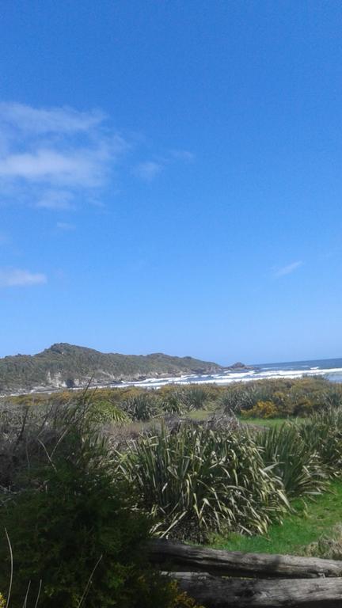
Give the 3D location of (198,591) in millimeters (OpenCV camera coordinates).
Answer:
(230, 2425, 4691)

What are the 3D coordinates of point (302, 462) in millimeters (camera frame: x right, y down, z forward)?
(2243, 2717, 9531)

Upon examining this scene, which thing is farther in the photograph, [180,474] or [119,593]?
[180,474]

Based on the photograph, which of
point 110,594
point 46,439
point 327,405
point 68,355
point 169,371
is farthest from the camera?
point 169,371

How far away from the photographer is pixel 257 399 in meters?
22.2

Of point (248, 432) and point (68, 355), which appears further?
point (68, 355)

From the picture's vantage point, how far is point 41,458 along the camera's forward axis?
7375 mm

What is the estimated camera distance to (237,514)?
7785mm

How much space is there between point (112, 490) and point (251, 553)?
1705 mm

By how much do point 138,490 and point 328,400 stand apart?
12.9 meters

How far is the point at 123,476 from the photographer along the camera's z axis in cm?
782

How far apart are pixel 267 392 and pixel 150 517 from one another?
19004mm

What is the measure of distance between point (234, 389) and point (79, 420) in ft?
61.2

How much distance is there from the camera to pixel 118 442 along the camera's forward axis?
9914 millimetres

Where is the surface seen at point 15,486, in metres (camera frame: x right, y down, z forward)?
(-1.98, 2.33, 7.10)

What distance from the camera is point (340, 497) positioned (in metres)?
9.27

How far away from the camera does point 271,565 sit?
16.5 feet

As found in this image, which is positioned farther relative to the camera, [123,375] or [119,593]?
[123,375]

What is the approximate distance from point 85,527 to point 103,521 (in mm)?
182

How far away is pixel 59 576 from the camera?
153 inches

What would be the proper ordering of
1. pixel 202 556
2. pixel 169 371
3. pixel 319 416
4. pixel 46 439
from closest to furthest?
pixel 202 556 → pixel 46 439 → pixel 319 416 → pixel 169 371

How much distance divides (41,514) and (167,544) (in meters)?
1.65

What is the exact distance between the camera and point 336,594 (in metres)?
4.56
